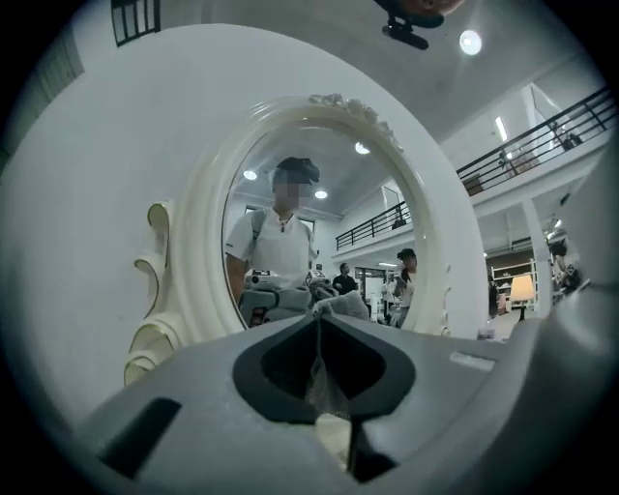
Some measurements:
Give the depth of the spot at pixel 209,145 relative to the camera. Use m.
0.152 m
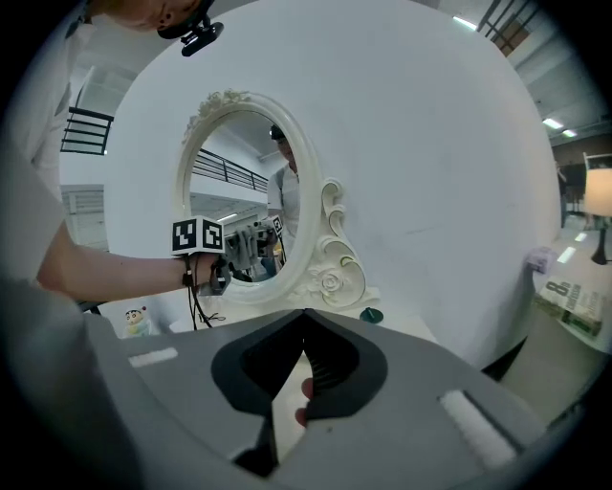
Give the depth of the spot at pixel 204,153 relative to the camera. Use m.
2.868 m
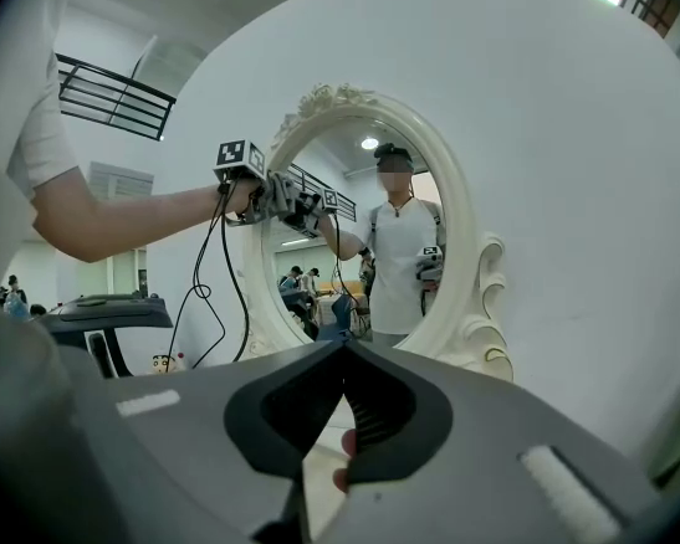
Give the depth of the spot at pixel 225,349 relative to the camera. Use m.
0.590 m
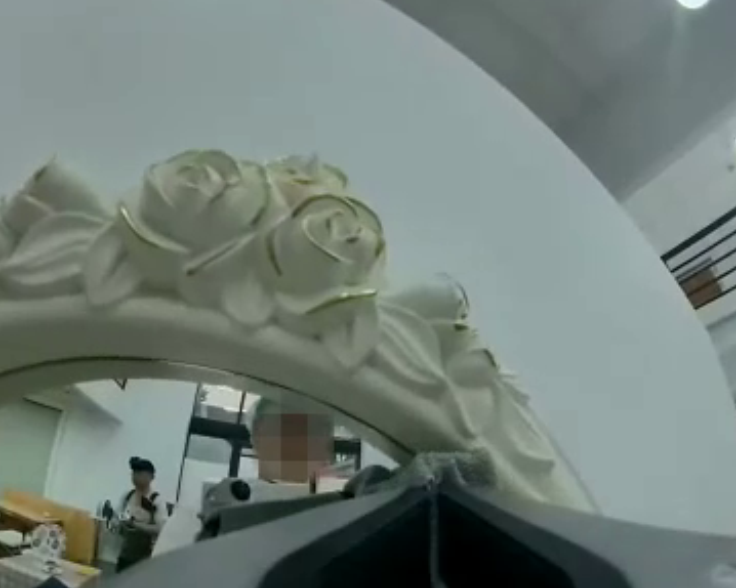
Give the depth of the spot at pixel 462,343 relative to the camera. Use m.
0.124 m
